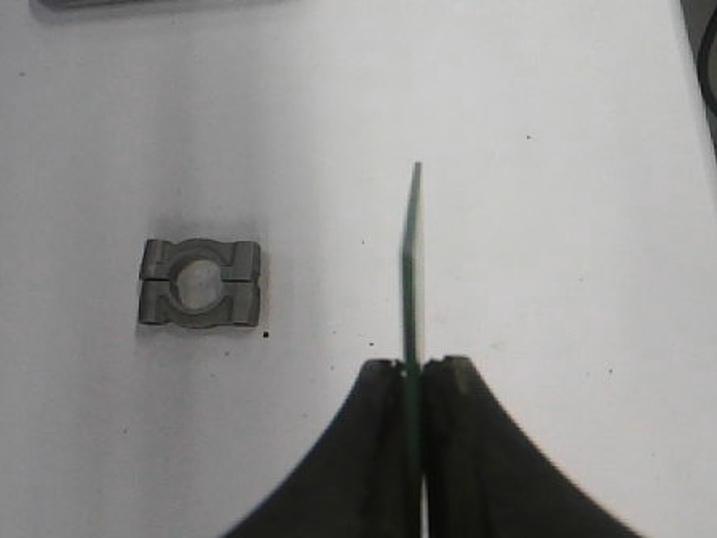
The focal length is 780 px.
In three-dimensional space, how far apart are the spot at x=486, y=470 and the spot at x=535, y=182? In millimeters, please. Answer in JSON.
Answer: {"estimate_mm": 288}
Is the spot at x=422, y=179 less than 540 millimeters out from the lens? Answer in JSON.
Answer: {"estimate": true}
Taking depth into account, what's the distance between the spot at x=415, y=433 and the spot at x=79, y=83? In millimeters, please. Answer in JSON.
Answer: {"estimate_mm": 351}
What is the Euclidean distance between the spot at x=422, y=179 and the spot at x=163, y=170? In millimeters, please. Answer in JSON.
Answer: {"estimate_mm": 125}
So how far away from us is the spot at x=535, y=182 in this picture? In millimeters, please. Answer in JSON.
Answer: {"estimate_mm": 355}
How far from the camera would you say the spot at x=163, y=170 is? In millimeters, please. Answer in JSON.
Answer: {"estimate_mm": 384}
